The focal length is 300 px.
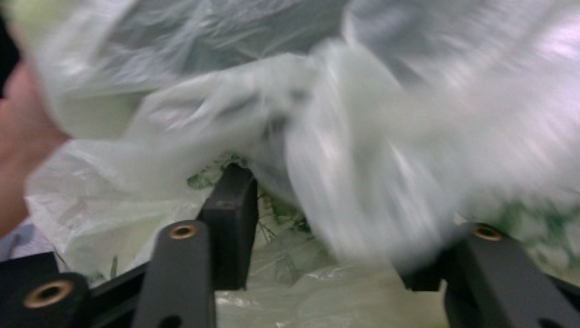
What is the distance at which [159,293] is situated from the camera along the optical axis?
5.4 centimetres

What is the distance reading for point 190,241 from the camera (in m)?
0.067

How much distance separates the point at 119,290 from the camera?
62 millimetres

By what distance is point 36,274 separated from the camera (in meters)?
0.401

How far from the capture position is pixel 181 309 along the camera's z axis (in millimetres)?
52

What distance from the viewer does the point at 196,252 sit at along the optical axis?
0.212ft

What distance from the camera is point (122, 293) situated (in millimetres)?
63
